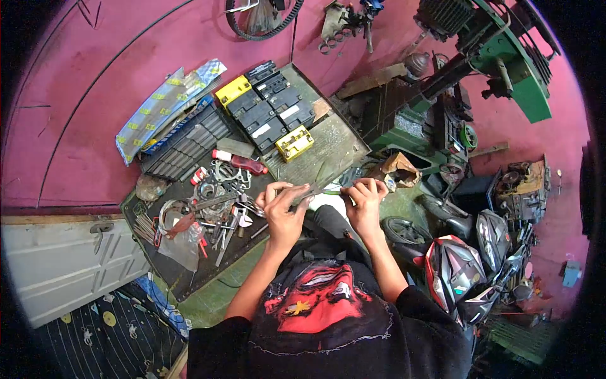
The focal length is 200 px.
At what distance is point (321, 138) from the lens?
2.325 feet

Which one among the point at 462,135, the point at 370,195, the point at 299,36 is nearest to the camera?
the point at 370,195

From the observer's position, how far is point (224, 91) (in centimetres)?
55.6

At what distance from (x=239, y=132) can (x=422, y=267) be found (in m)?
1.255

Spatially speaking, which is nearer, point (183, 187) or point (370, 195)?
point (370, 195)

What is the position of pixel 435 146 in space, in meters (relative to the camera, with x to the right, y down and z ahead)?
(0.846, -0.268, 0.956)

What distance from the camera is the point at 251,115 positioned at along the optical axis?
1.920 feet

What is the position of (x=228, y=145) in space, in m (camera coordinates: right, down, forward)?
(-0.241, -0.158, 0.640)

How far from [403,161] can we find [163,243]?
1299mm

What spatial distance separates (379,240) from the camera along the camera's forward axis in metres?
0.400

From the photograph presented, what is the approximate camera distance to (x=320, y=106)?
715 millimetres

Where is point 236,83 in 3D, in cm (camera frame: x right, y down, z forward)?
(-20.4, -35.8, 55.7)

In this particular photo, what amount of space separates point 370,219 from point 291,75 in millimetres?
652

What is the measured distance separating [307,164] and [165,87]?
0.531m

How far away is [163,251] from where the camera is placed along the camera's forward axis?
0.614 metres

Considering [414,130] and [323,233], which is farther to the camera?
[414,130]

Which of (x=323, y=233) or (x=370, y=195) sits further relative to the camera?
(x=323, y=233)

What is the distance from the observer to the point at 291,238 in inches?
14.85

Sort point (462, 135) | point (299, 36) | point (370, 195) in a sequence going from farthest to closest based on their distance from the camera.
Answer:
point (462, 135)
point (299, 36)
point (370, 195)

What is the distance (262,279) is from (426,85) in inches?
47.99

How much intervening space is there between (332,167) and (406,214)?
1.116m

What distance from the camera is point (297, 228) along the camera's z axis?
37.4 cm

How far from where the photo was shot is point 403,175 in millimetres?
1198
